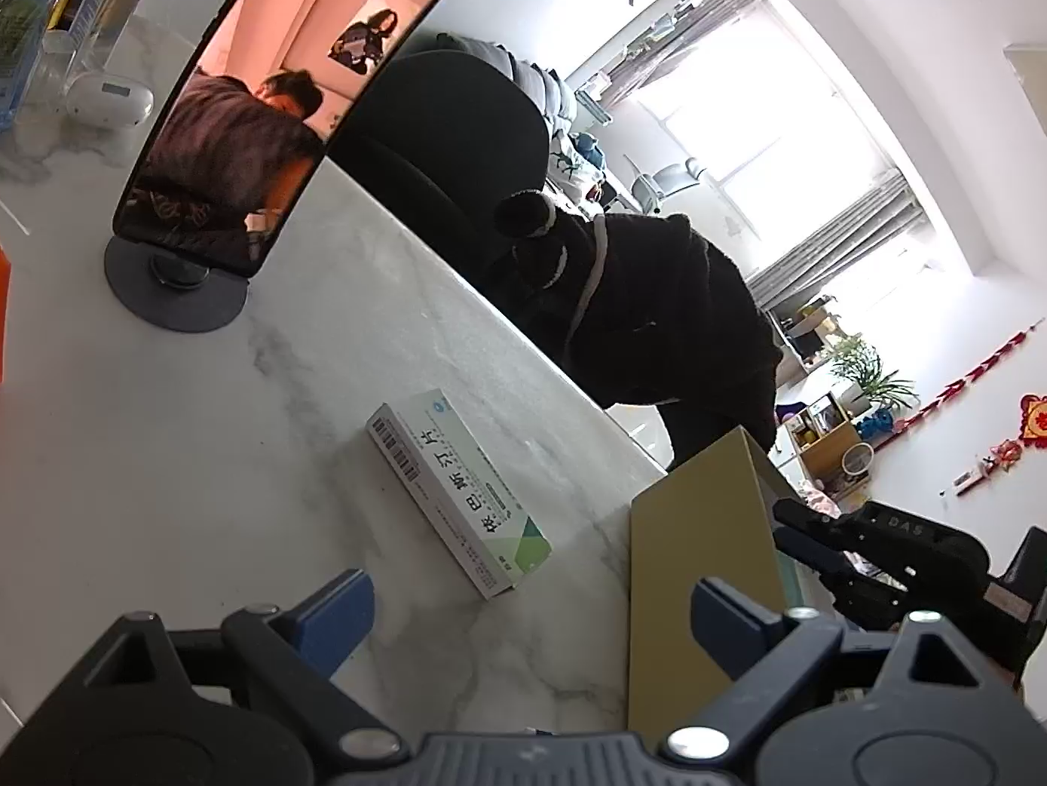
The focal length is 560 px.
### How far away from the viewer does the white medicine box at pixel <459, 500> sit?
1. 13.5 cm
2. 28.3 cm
2

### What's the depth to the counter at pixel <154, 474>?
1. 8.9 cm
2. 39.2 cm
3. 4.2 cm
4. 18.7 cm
4

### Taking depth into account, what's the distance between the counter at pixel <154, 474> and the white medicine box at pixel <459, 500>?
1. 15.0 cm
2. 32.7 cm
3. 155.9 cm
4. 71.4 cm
1

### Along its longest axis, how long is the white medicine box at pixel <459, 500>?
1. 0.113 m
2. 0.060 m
1

